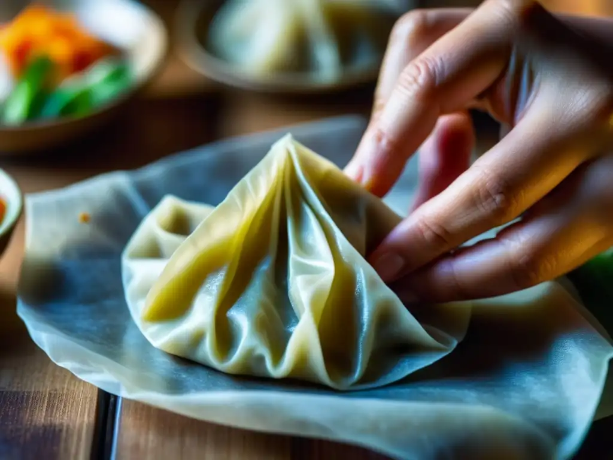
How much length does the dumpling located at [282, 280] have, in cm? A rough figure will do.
It's 11 cm long.
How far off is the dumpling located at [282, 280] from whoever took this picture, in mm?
The dumpling located at [282, 280] sits about 336 mm away.
